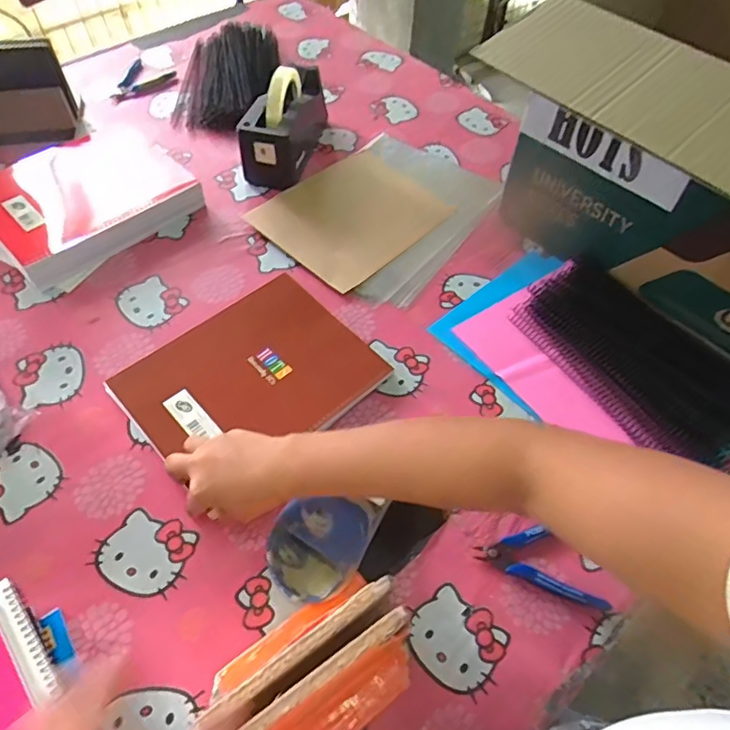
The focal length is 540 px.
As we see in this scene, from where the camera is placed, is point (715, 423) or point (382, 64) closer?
point (715, 423)

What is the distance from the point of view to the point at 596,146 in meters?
0.614

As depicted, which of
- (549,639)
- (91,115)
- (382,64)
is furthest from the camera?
(382,64)

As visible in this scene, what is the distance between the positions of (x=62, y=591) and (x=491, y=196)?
2.386 feet

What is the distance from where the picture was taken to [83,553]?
508mm

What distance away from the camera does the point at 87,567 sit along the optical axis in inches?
19.70

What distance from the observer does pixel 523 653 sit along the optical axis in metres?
0.471

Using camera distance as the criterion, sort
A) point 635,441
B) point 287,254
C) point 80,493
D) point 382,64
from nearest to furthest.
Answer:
point 80,493, point 635,441, point 287,254, point 382,64

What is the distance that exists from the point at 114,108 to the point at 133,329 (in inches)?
20.20

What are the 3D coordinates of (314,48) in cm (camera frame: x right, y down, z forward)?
(-10.0, -62.7, 108.1)

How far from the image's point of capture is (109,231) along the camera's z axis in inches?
28.52

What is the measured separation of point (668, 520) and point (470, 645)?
26.0cm

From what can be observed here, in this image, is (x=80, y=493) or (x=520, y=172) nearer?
(x=80, y=493)

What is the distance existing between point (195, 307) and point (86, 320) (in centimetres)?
13.1

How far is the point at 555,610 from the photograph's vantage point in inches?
19.39

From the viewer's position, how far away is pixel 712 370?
0.630m

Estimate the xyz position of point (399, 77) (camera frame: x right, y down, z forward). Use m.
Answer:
(0.066, -0.546, 1.036)

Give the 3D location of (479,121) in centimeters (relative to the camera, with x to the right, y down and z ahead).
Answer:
(19.9, -42.5, 94.9)

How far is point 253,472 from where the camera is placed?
444 mm

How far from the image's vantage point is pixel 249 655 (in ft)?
1.489

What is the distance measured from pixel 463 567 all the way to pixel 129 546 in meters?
0.316

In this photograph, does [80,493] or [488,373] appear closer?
[80,493]

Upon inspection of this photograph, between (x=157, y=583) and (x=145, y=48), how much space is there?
39.69 inches
